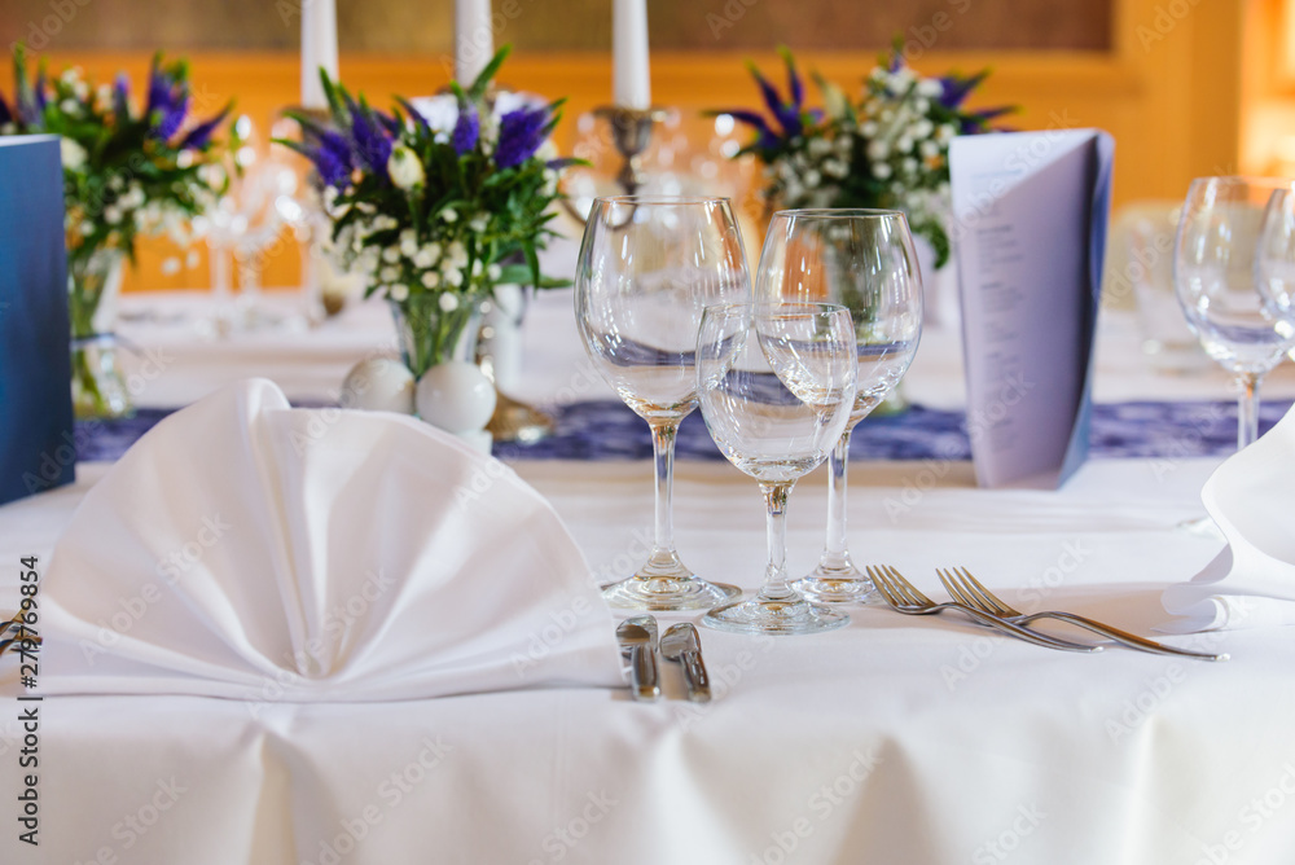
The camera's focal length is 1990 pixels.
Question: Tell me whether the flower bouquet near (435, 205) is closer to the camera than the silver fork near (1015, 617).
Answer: no

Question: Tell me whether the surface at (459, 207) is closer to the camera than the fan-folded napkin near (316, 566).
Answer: no

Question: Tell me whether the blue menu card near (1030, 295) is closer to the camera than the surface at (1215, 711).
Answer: no

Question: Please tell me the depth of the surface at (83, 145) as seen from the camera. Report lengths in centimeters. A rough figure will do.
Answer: roughly 146 cm

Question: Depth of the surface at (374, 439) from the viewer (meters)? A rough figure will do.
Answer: roughly 0.90 m

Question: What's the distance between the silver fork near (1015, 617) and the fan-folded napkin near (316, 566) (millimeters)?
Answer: roughly 322 mm

